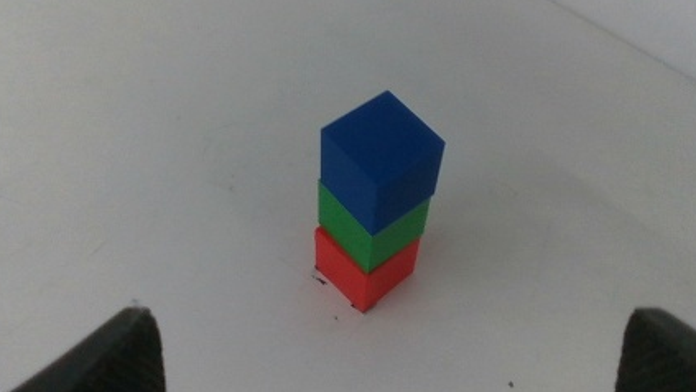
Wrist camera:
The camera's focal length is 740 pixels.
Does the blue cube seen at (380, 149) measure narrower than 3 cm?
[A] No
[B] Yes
A

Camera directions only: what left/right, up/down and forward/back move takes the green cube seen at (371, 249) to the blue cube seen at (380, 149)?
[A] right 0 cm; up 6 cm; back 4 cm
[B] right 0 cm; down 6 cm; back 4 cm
A

